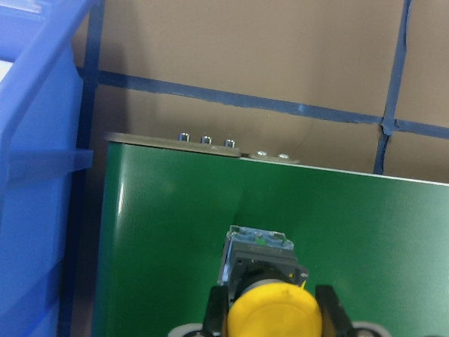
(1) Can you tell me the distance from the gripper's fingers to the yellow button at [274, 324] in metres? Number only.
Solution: 0.034
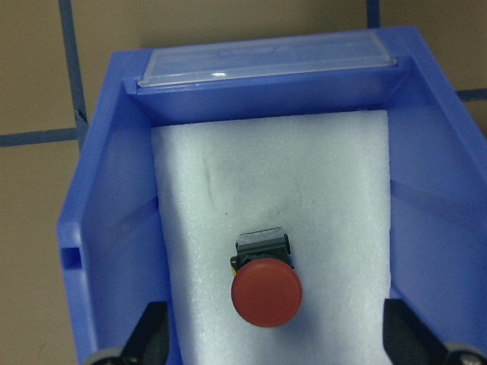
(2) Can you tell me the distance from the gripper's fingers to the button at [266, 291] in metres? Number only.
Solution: 0.028
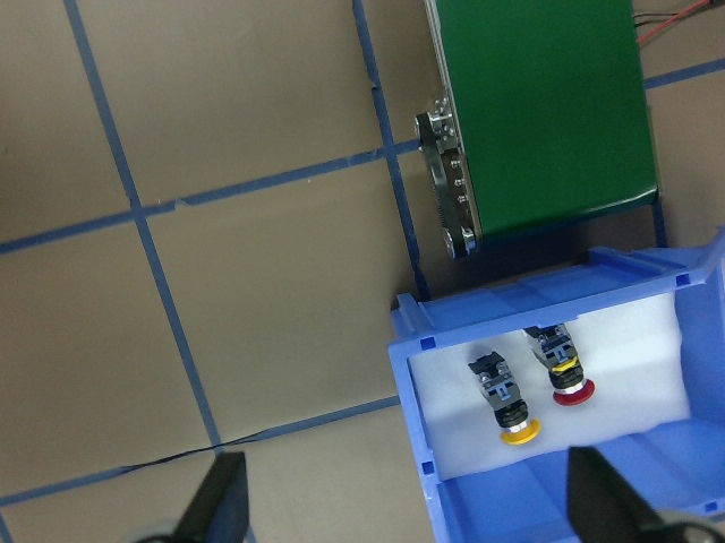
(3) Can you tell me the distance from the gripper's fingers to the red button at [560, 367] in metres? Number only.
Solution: 0.345
